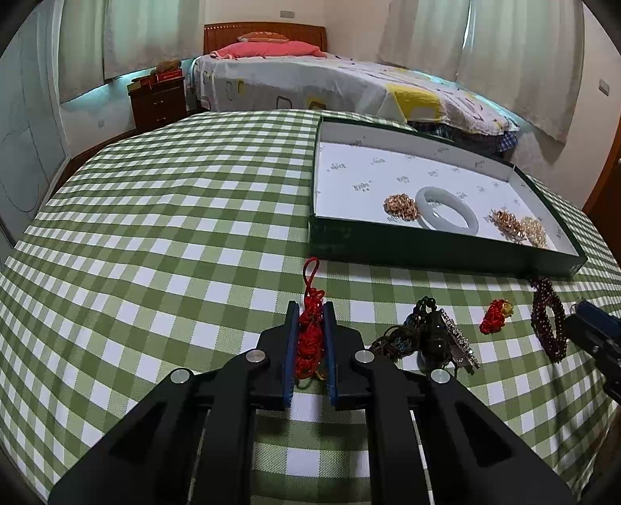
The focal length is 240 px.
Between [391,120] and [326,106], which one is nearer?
[391,120]

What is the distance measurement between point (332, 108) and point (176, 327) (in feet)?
2.046

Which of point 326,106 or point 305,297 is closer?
point 305,297

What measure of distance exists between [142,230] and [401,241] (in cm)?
19.9

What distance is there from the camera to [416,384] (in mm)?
64

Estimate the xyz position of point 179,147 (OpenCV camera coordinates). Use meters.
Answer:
(-0.183, -0.147, 0.284)

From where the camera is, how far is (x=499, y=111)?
3.415 feet

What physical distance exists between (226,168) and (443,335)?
24.3 cm

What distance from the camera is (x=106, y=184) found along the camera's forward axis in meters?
0.218

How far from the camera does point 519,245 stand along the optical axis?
137mm

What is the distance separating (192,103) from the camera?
1.691 meters

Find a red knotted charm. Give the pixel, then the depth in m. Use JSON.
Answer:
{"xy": [311, 310], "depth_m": 0.119}

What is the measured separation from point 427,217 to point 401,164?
117 millimetres

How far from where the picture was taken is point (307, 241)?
0.571 ft

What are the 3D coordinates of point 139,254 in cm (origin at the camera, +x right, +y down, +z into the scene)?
(-12.9, 0.2, 15.2)

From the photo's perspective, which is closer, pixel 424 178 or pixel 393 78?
pixel 424 178

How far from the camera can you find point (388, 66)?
1564mm

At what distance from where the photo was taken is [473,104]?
2.916 feet
